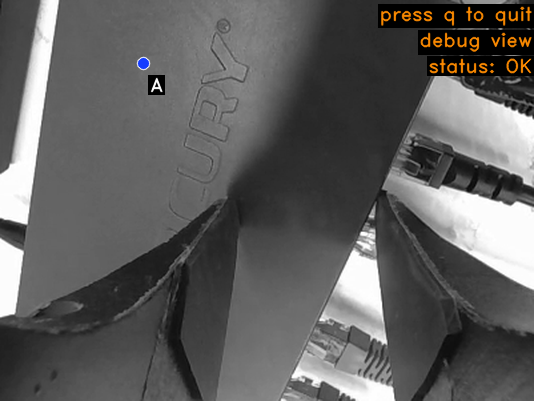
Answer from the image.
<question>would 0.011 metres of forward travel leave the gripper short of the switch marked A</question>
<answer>Yes.</answer>
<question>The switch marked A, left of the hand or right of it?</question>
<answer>Left.</answer>
